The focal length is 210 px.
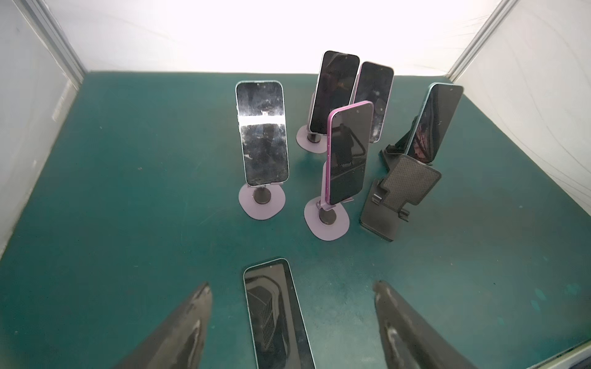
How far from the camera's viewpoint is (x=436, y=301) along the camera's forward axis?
13.19 inches

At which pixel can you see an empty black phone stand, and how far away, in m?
(399, 195), 0.361 m

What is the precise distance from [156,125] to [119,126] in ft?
0.228

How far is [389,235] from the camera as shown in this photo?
0.381 meters

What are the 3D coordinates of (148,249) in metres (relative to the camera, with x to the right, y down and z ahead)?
(-0.220, 0.105, 0.316)

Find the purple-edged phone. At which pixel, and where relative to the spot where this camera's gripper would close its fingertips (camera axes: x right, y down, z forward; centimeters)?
[347, 152], offset (7.9, -8.3, 19.9)

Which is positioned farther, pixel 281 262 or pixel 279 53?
pixel 279 53

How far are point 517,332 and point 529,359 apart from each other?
30 mm

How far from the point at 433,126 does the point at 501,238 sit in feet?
0.848

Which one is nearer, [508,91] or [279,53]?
[279,53]

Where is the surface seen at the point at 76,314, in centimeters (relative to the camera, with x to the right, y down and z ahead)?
(-27.6, 16.6, 26.3)

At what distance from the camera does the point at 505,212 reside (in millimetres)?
458

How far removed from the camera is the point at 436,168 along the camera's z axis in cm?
50.5

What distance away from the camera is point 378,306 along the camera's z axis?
0.094m

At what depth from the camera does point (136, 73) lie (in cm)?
53.4

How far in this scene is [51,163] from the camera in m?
0.369

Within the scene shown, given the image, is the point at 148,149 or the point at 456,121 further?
the point at 456,121

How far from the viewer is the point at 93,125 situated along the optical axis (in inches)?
16.79

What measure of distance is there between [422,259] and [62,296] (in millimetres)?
548
